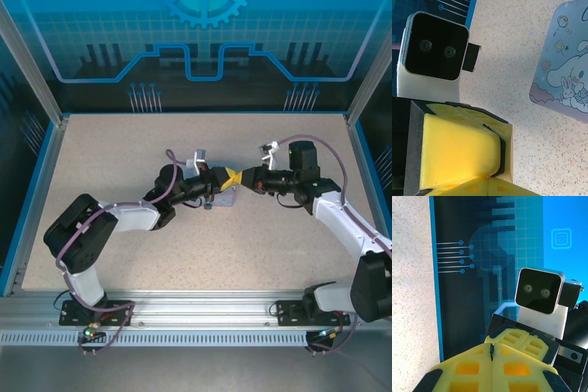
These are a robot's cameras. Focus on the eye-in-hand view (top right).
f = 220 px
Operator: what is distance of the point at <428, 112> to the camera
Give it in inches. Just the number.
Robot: 4.0
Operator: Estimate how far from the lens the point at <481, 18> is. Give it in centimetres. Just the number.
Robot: 65.9
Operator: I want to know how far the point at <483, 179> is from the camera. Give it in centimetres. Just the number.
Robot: 8.5
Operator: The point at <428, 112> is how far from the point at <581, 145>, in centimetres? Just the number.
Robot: 25.3
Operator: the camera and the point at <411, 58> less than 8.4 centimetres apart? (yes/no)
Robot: no
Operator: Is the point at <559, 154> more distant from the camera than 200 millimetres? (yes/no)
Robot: yes
